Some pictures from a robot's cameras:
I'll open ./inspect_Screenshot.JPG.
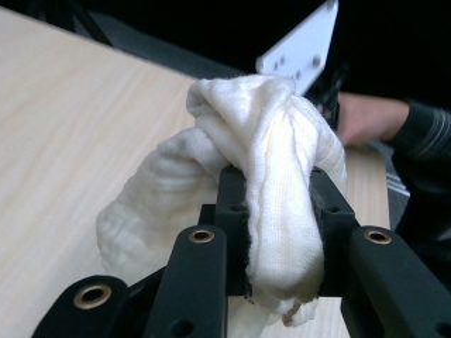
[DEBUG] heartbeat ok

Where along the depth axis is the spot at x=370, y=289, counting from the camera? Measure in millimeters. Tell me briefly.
About 59 mm.
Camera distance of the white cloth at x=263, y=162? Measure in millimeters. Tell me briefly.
Depth: 88 mm.
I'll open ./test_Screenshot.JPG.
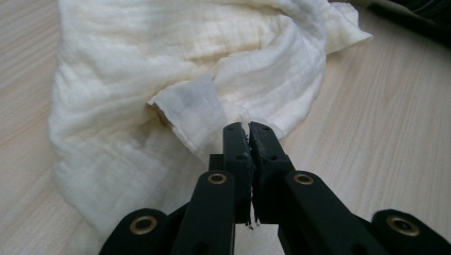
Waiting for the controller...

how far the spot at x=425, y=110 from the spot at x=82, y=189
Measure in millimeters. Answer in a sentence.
The distance is about 254 mm.
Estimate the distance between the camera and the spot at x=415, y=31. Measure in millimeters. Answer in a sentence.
It's roughly 243 mm from the lens.
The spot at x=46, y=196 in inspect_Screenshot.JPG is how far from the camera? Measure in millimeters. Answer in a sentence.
I'd estimate 272 mm.
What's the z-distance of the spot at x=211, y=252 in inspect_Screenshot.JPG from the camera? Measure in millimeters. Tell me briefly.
Approximately 66 mm.
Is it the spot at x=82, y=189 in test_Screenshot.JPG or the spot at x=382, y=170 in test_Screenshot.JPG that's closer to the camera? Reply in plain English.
The spot at x=82, y=189 in test_Screenshot.JPG, by the look of it.
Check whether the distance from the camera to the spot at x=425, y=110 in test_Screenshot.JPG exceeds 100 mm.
Yes
